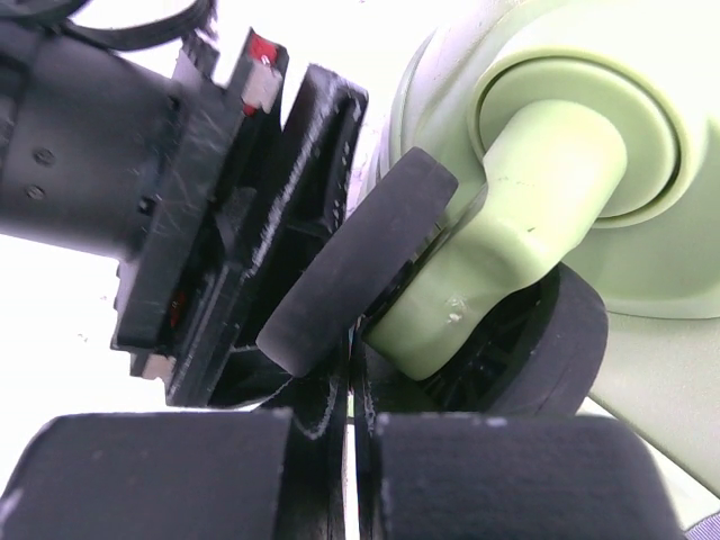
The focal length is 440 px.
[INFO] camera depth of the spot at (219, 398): 0.132 meters.
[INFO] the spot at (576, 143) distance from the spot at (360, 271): 0.063 meters.
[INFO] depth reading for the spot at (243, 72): 0.099 meters.
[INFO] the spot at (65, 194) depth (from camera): 0.105 meters.
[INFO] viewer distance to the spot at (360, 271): 0.091 meters.
